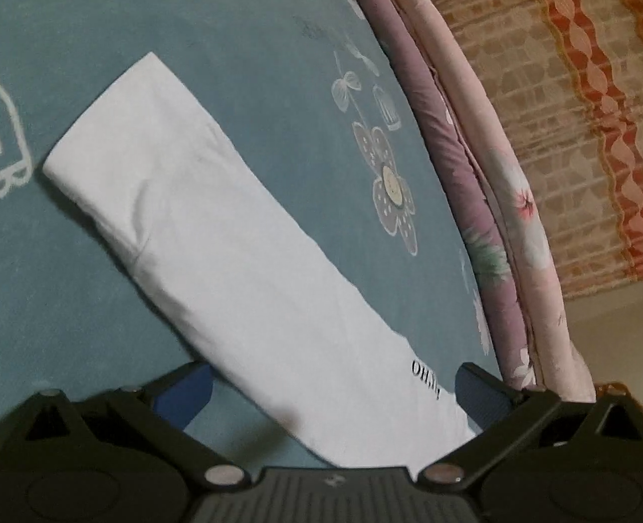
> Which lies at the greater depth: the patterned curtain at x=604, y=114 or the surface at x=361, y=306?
patterned curtain at x=604, y=114
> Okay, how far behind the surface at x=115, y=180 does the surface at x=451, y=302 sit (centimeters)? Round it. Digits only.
43
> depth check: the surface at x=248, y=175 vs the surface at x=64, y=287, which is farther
surface at x=248, y=175
